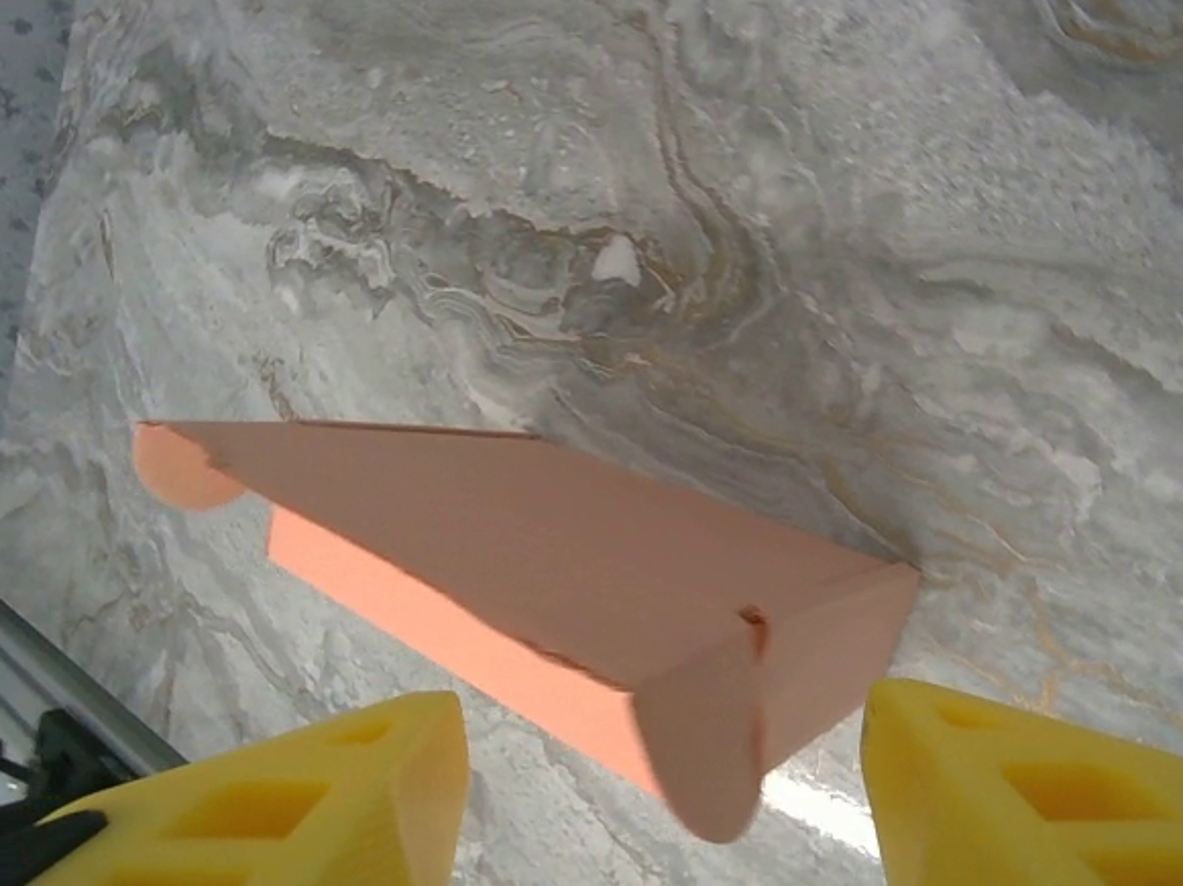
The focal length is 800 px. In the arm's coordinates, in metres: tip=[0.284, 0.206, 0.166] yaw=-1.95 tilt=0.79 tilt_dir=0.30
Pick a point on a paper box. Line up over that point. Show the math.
Paper box: pixel (685, 636)
Going straight down, the gripper lands at: (956, 611)
Offset right in the image ≈ -0.016 m
Offset up in the image ≈ 0.005 m (measured in the arm's xy plane; from this camera angle, the point appears below the landing spot)
Image right, in the arm's axes = (cos(yaw), sin(yaw)) = (cos(-1.95), sin(-1.95)) = (-0.370, -0.929)
Image up, in the arm's axes = (-sin(yaw), cos(yaw)) = (0.929, -0.370)
Move = offset right · image right + offset up · image up = -0.016 · (-0.370, -0.929) + 0.005 · (0.929, -0.370) = (0.011, 0.013) m
New position = tip + move = (0.284, 0.206) + (0.011, 0.013) = (0.295, 0.219) m
Distance to move = √(0.011² + 0.013²) = 0.017 m
Lined up to begin with (within 0.02 m)? 0.017 < 0.02, so yes
